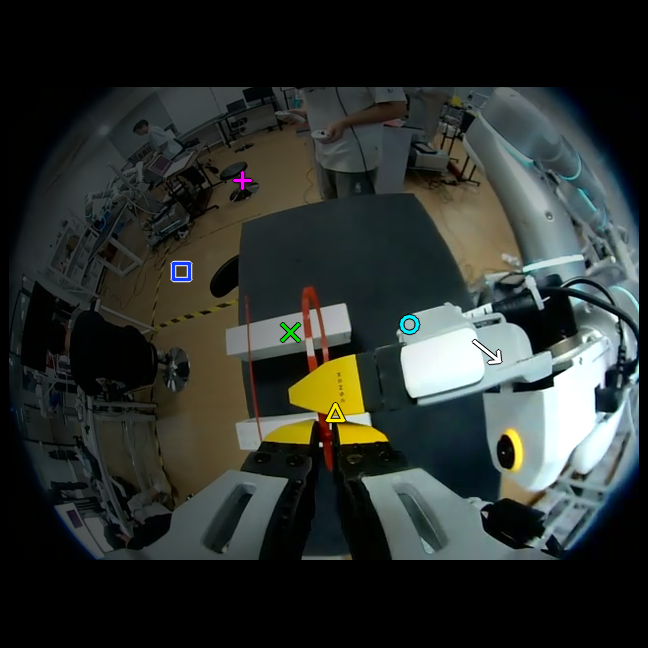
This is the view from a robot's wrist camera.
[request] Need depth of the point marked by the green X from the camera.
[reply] 425 millimeters
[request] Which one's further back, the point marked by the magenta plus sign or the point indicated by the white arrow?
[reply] the point marked by the magenta plus sign
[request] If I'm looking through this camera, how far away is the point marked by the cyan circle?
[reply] 89 millimeters
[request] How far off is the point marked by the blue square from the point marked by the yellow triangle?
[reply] 2219 millimeters
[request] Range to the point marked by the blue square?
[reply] 1639 millimeters
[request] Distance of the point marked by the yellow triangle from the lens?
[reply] 90 millimeters
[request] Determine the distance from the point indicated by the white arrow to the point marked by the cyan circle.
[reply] 45 millimeters
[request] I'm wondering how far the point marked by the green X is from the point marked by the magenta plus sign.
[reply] 2628 millimeters
